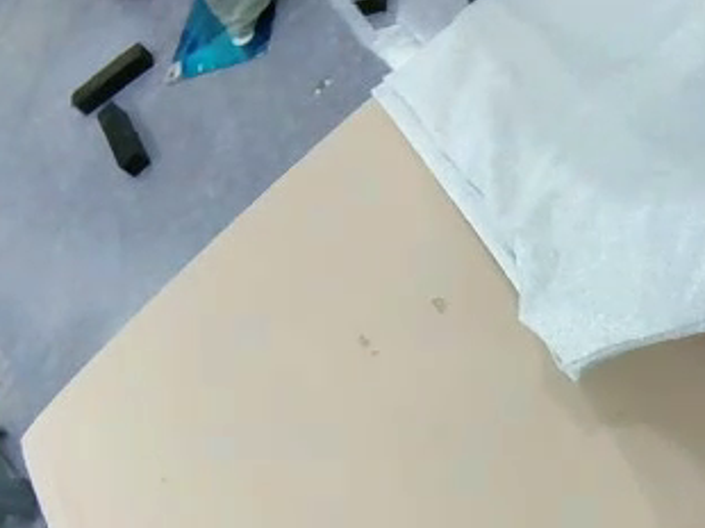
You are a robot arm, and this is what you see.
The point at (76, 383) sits 68.2 cm from the camera.
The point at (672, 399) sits 43.8 cm from the camera.
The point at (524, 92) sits 56.8 cm from the camera.
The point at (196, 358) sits 62.4 cm from the camera.
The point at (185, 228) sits 195.9 cm from the camera.
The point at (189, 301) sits 64.8 cm from the camera.
